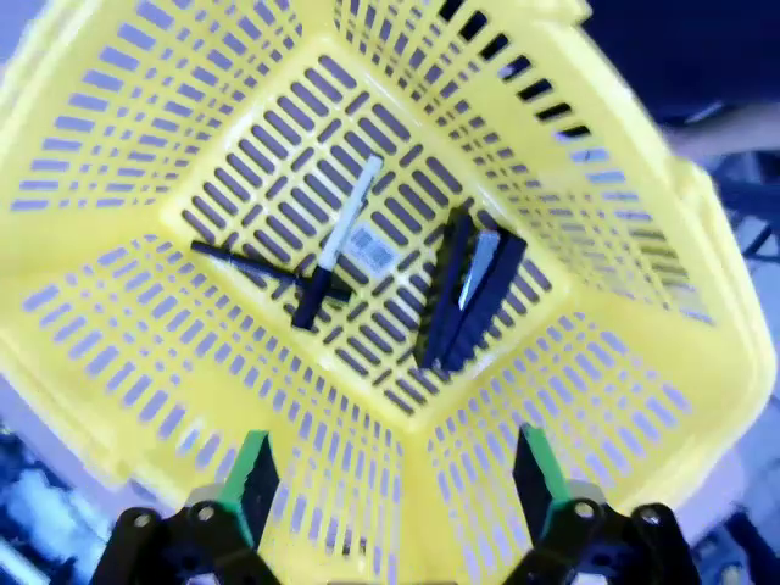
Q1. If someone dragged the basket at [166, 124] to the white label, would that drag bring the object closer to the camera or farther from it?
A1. Farther

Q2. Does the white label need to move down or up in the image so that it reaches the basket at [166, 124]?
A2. Up

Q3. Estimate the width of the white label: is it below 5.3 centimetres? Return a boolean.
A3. True

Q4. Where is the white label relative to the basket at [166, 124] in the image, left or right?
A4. Right

